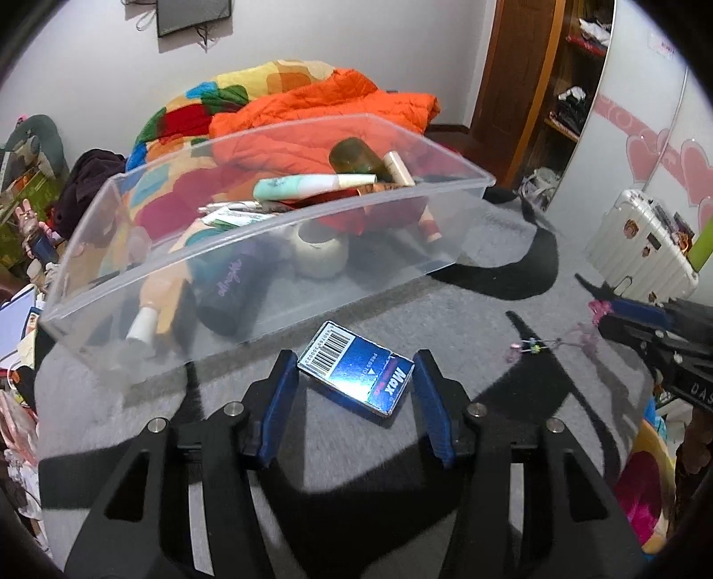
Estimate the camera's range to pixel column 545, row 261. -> 208 mm
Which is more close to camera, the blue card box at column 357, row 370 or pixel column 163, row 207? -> the blue card box at column 357, row 370
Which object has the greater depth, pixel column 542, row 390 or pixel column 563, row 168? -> pixel column 563, row 168
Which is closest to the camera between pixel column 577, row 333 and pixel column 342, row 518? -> pixel column 342, row 518
